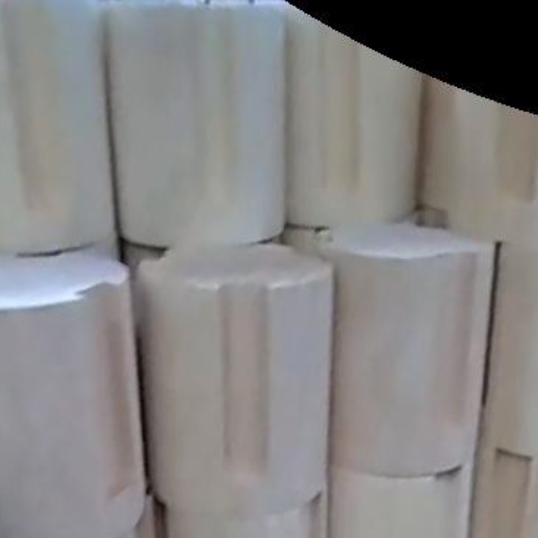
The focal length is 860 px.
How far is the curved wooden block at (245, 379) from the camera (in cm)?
37.3
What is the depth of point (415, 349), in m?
0.36
